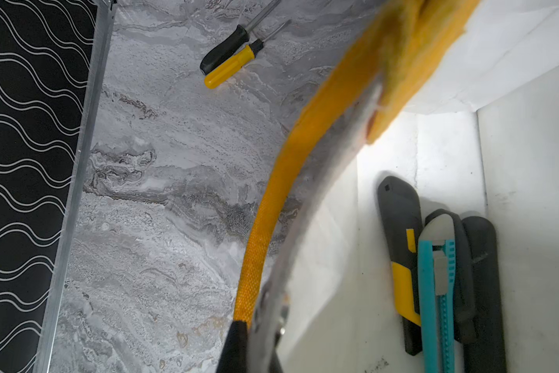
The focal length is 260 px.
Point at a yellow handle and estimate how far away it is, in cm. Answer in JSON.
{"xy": [232, 65], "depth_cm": 34.5}
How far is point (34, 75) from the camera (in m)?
0.375
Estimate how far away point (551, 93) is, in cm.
18.6
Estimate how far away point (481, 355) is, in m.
0.227
